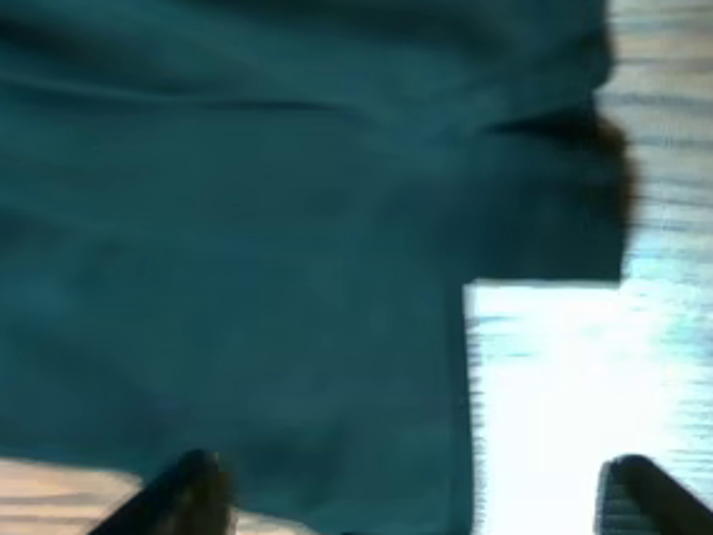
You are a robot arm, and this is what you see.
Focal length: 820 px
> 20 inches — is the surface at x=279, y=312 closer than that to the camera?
Yes.
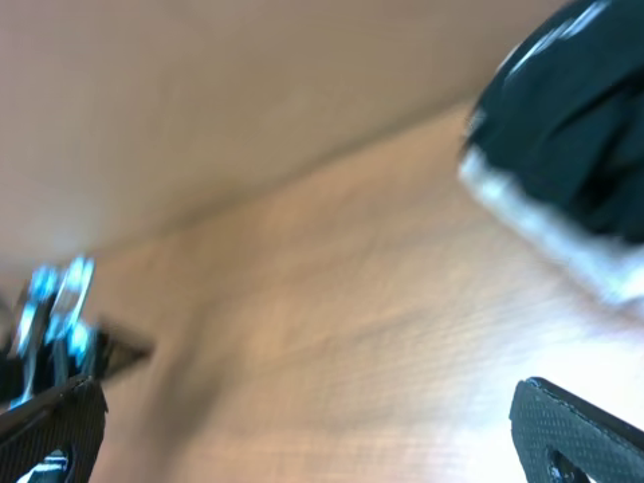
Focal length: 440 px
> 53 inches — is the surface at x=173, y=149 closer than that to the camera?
Yes.
